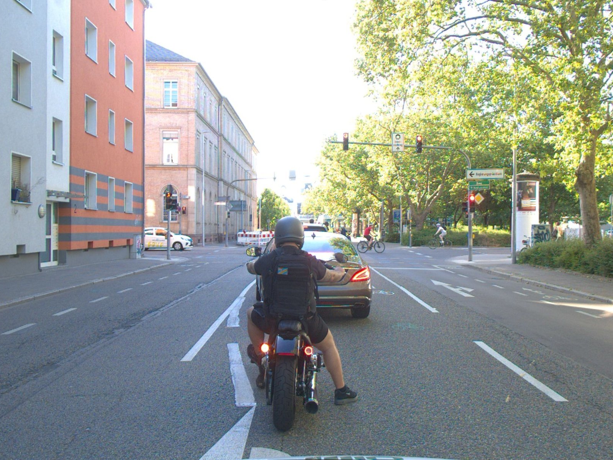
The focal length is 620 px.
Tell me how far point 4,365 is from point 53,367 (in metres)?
0.65

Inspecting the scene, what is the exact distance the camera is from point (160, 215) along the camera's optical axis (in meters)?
48.4

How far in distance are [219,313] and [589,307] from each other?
299 inches

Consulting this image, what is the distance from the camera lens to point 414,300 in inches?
524

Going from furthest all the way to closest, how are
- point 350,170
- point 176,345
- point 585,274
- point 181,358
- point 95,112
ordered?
point 350,170
point 95,112
point 585,274
point 176,345
point 181,358

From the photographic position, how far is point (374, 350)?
7.79 metres

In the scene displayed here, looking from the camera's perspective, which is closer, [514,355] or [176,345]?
[514,355]

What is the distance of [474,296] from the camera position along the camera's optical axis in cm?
1447

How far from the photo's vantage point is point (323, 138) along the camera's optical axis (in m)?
75.3

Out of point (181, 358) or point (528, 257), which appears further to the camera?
point (528, 257)

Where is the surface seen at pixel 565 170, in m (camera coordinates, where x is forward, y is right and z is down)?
(21.33, 9.02, -1.97)

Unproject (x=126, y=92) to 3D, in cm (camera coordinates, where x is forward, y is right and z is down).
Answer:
(2839, -821, -598)

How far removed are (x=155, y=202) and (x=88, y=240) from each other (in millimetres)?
24977

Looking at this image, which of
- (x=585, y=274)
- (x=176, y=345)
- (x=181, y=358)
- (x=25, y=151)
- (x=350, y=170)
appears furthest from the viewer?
(x=350, y=170)

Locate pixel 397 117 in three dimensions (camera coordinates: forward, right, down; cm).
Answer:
(5332, 788, -930)

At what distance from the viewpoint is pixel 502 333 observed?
9275 mm

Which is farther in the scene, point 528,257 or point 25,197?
point 528,257

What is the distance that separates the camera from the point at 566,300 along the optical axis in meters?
14.0

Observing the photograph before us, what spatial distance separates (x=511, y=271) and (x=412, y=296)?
31.2ft

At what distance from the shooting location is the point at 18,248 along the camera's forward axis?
18392mm

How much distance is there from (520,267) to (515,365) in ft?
58.8

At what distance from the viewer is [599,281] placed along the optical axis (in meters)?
17.7

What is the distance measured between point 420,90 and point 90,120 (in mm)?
12941
